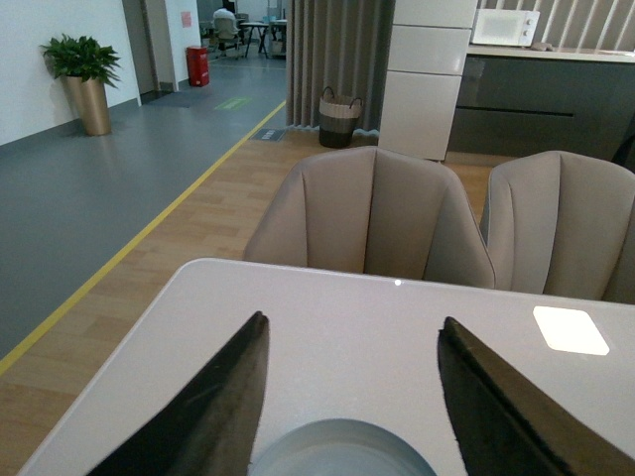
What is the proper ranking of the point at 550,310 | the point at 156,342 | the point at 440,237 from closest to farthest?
the point at 156,342, the point at 550,310, the point at 440,237

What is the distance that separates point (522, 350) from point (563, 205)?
0.38 metres

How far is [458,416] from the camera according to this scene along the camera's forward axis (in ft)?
0.28

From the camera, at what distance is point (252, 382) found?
82mm

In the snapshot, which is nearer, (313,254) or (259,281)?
(259,281)

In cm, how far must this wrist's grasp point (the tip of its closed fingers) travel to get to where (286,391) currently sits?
43.6

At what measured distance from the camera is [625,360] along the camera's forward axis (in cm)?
57.4

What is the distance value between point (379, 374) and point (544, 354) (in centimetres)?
25.8

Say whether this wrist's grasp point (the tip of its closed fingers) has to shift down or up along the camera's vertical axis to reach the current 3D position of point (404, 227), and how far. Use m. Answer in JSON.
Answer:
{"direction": "up", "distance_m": 0.053}

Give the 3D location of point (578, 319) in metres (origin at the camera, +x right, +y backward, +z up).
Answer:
(0.434, -0.649, -0.126)

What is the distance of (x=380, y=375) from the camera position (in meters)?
0.53

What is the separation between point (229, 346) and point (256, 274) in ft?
2.20

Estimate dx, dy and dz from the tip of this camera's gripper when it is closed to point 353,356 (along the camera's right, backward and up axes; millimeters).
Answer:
(43, -460, -139)

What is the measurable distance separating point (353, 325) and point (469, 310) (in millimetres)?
203

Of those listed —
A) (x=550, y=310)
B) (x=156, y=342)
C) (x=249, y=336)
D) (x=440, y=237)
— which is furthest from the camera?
(x=440, y=237)

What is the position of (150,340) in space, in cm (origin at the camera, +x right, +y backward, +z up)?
(-24.5, -58.0, -14.3)

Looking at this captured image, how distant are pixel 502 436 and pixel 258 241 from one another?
0.75m

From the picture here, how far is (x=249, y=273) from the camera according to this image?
74.7 cm

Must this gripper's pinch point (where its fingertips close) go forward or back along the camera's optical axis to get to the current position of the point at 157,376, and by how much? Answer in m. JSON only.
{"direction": "forward", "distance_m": 0.423}

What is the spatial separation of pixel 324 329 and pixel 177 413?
55.8 centimetres

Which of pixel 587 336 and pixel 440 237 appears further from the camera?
pixel 440 237

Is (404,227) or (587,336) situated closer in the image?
(587,336)

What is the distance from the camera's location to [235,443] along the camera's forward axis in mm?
75

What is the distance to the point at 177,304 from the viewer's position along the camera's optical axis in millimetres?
653

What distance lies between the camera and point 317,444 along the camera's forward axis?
0.43 meters

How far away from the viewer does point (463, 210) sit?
738 millimetres

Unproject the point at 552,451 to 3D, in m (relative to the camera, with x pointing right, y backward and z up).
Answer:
(0.036, -0.059, -0.032)
